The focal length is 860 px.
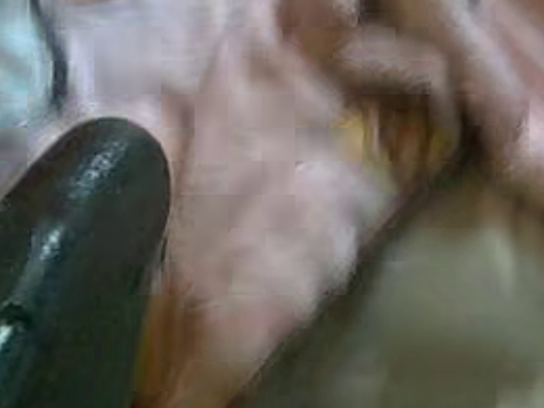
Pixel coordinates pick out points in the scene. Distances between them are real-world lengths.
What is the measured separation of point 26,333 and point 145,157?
0.124 ft

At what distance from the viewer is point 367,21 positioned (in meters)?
0.35

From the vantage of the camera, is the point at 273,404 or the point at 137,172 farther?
the point at 273,404

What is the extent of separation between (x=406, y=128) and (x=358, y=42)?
0.134ft

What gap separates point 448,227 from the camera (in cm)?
34.4

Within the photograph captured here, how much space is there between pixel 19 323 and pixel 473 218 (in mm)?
296

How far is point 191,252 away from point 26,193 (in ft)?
0.73

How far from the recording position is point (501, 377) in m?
0.32

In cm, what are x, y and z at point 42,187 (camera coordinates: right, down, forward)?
(-2.2, -0.2, 8.6)

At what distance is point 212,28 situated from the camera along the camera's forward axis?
0.43 metres

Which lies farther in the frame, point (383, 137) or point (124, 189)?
point (383, 137)

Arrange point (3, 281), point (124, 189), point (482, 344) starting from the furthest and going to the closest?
point (482, 344)
point (124, 189)
point (3, 281)

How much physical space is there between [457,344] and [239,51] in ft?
0.49

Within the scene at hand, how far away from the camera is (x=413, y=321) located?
1.076ft

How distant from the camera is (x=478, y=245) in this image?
1.111 ft

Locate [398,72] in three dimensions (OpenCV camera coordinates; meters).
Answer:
(0.051, -0.053, 0.339)

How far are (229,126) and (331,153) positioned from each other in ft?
0.13

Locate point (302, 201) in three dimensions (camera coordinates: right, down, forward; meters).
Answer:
(0.011, -0.001, 0.314)

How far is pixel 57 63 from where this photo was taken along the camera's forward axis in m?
0.42

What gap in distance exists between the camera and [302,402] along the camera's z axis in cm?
33.3

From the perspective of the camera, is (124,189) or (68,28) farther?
(68,28)

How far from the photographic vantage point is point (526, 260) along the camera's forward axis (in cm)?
33.3

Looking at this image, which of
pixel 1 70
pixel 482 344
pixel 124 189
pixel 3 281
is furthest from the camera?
pixel 1 70
